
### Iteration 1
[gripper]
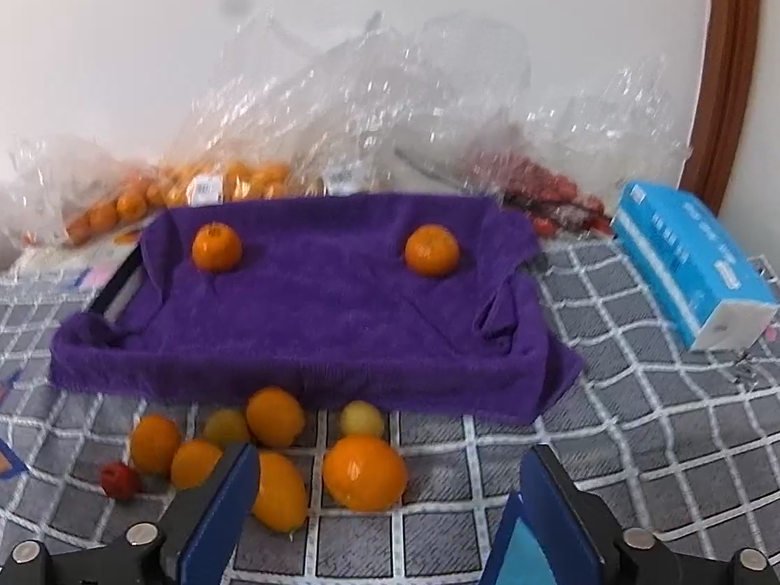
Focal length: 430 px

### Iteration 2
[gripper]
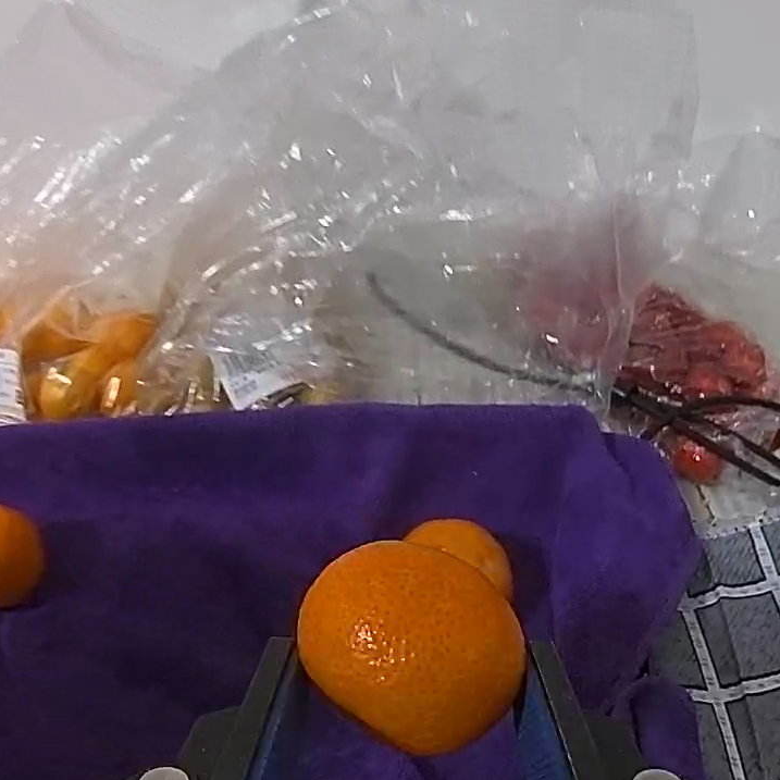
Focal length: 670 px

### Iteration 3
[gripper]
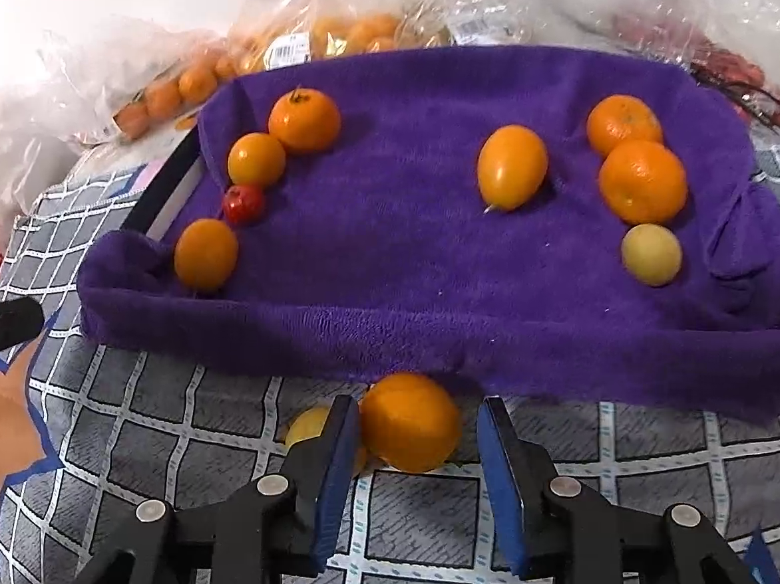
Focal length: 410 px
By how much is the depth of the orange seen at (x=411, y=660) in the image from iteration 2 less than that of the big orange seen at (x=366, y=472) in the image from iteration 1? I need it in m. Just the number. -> 0.089
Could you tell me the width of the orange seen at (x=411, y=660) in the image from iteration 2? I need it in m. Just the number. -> 0.039
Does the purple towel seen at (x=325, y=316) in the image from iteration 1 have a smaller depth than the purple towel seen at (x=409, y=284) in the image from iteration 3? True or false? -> False
